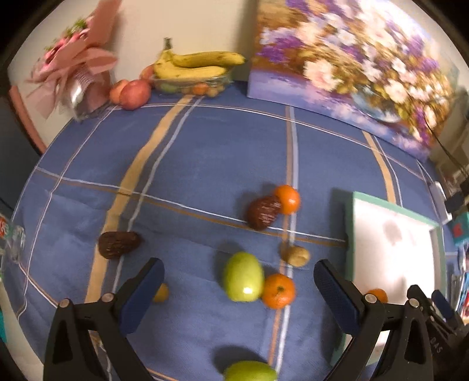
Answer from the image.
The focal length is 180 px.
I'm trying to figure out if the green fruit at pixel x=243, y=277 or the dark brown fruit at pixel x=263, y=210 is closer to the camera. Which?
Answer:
the green fruit
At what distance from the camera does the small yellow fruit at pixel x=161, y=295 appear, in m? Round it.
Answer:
0.15 metres
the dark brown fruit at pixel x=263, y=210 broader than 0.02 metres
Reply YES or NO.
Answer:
YES
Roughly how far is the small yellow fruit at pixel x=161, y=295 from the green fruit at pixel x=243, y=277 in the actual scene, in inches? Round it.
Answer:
3 inches
